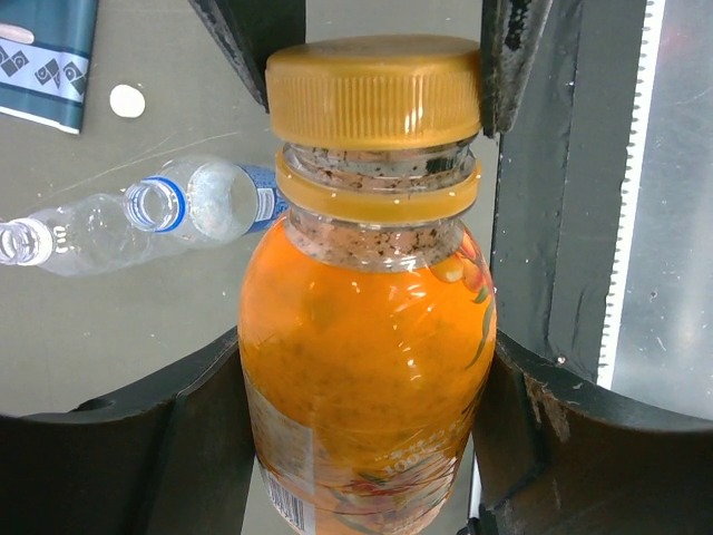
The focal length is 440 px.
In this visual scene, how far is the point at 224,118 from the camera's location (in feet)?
1.483

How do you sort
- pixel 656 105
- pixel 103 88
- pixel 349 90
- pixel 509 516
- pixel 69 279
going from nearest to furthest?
1. pixel 349 90
2. pixel 509 516
3. pixel 656 105
4. pixel 103 88
5. pixel 69 279

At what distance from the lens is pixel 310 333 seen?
3.17 inches

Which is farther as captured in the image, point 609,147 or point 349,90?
point 609,147

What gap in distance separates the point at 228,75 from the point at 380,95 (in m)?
0.443

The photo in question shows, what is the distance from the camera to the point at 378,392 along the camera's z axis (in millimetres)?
81

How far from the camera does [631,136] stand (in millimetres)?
396

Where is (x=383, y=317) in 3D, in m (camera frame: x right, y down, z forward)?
(0.004, 0.009, 0.078)

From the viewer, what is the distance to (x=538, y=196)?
418 millimetres

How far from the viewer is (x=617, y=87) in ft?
1.282

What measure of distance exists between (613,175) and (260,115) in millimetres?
350

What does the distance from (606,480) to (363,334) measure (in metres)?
0.042

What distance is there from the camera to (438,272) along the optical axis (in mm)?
80

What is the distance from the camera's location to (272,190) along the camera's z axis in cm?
35.0

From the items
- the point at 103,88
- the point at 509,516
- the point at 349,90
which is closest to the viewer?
the point at 349,90

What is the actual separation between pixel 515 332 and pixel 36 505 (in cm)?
44.4

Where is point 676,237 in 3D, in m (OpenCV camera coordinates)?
(0.296, -0.028, 0.406)

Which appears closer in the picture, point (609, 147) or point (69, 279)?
point (609, 147)

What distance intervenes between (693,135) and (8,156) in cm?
71.5

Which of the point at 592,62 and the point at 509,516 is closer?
the point at 509,516

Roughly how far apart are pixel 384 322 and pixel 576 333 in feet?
1.368

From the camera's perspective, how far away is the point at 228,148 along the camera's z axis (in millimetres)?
458

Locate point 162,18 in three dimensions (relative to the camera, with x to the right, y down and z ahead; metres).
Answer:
(-0.206, -0.256, 0.442)
